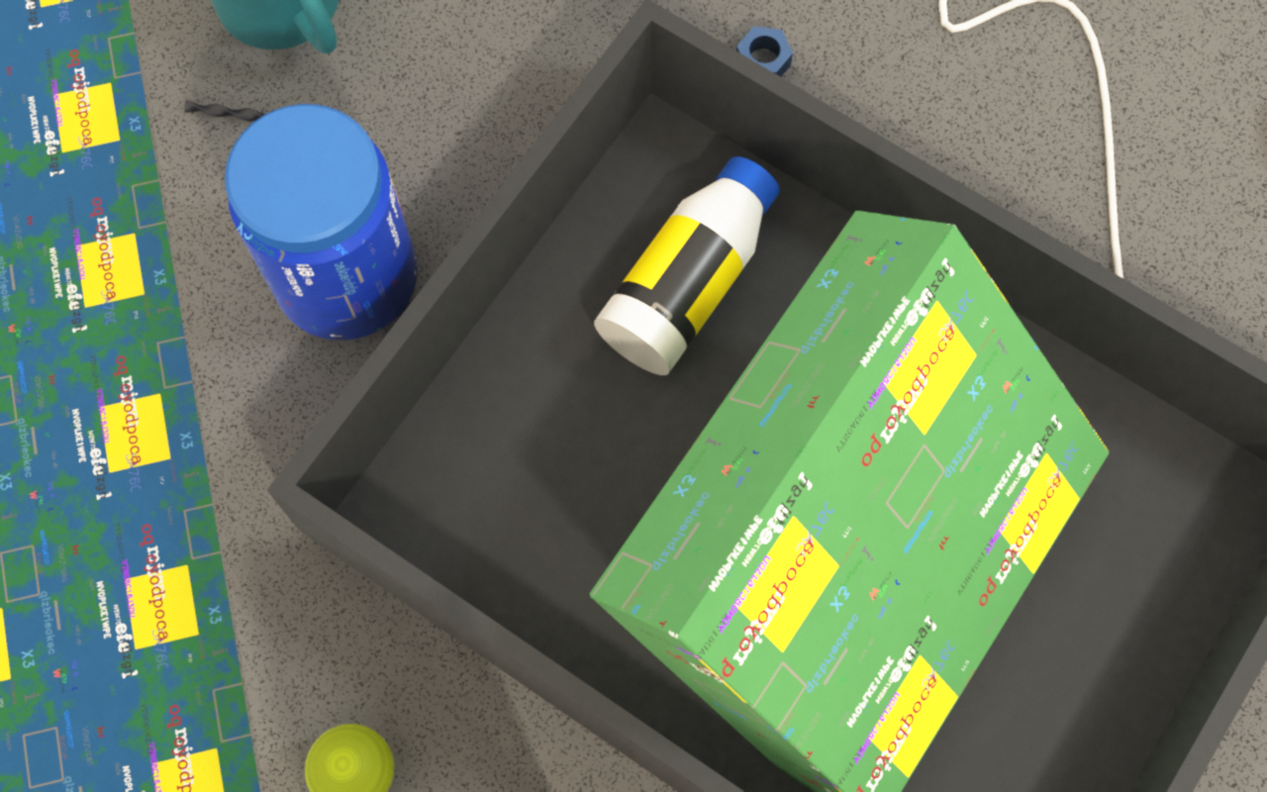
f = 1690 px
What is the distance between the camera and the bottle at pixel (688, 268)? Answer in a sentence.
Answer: From the viewpoint of this photo, the bottle at pixel (688, 268) is 80.8 cm away.
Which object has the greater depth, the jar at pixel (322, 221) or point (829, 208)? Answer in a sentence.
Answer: Of the jar at pixel (322, 221) and point (829, 208), the more remote from the camera is point (829, 208).
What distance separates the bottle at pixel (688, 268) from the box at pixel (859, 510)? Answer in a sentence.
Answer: The 3D distance between the bottle at pixel (688, 268) and the box at pixel (859, 510) comes to 17.6 cm.
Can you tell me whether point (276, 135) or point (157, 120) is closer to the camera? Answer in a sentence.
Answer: Of point (276, 135) and point (157, 120), the shallower in depth is point (276, 135).
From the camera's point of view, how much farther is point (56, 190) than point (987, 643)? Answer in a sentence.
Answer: The distance from the camera to point (56, 190) exceeds that to point (987, 643) by 113.6 cm.
